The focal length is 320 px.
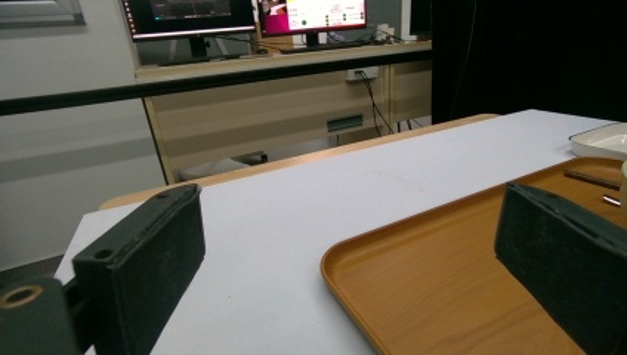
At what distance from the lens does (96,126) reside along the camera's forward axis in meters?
1.17

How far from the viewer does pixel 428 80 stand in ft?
5.61

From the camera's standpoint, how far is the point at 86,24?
3.514ft

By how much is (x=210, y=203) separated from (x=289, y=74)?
0.83 meters

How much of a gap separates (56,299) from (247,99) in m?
1.40

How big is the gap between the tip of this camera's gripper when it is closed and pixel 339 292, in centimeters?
11.9

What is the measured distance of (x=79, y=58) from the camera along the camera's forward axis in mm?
1092

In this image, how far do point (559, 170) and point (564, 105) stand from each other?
861 millimetres

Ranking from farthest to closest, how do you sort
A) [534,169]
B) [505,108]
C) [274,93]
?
1. [274,93]
2. [505,108]
3. [534,169]

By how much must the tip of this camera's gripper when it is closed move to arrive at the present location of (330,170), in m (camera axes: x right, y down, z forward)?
(0.013, -0.016, 0.331)

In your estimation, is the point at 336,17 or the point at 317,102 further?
the point at 336,17

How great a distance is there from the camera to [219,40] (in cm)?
184.9

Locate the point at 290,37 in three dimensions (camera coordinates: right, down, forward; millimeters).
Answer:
(-132, -783, 1794)

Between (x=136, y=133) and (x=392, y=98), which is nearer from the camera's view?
(x=136, y=133)

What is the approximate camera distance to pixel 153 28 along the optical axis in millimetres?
1463

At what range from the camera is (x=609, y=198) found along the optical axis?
0.30 meters

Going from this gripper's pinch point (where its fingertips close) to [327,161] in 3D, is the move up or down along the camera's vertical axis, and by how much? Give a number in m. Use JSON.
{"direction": "up", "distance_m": 0.030}

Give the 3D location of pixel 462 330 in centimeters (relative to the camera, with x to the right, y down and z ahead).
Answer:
(8.7, 9.0, 18.8)

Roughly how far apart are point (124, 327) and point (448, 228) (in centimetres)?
27.5

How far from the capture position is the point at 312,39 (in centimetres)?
176.5

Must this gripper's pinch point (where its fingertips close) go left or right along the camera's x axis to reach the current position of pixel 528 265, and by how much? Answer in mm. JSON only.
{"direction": "right", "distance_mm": 47}

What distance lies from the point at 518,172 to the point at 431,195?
0.420 feet

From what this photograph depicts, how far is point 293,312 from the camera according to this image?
0.21 m

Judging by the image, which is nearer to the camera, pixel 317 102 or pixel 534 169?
pixel 534 169

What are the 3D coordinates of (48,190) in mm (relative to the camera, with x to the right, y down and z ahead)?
(-978, 47, 1169)

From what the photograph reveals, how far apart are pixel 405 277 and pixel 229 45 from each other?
1913 mm

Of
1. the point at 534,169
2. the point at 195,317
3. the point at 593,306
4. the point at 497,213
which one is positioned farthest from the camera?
the point at 534,169
